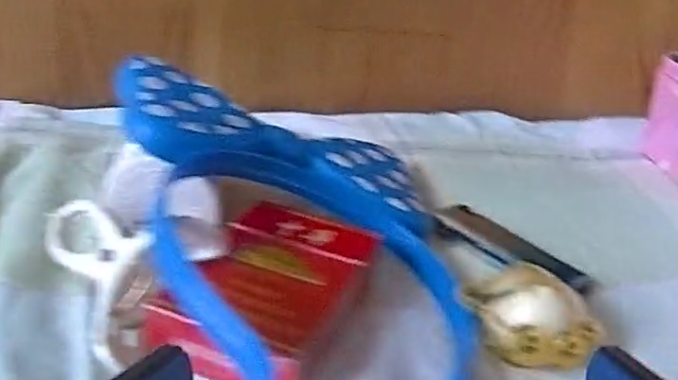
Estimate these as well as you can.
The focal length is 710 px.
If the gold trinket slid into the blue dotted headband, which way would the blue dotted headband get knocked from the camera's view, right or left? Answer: Left
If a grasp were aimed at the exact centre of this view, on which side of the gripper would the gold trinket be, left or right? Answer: Right
